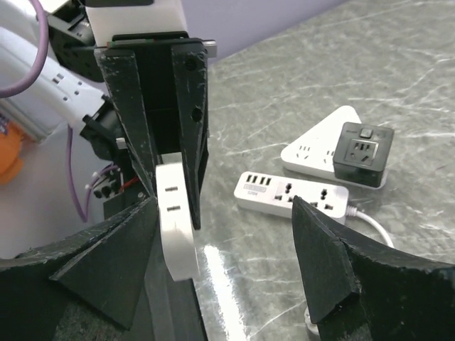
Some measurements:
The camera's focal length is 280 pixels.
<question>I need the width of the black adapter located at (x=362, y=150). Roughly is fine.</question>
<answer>I'd say 6 cm.</answer>
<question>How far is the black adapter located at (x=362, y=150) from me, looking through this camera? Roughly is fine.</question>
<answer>Around 33 cm.</answer>
